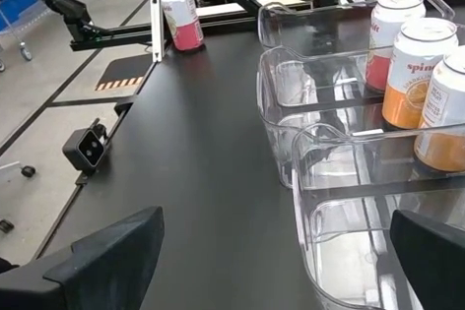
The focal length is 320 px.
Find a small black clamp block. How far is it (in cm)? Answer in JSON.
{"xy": [84, 147], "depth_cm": 44.7}
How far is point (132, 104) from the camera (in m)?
0.587
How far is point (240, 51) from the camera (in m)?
0.669
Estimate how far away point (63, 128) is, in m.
2.148
